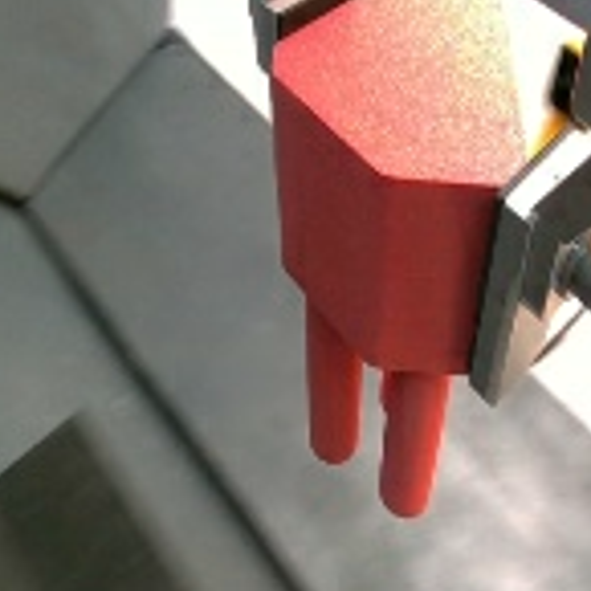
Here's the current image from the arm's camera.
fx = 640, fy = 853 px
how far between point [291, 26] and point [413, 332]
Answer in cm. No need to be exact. 6 cm
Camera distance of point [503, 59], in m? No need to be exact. 0.14 m
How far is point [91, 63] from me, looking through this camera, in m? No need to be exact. 0.56 m
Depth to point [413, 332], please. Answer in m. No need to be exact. 0.15 m
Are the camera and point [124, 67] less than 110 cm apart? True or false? true
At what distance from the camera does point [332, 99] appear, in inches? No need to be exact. 5 in
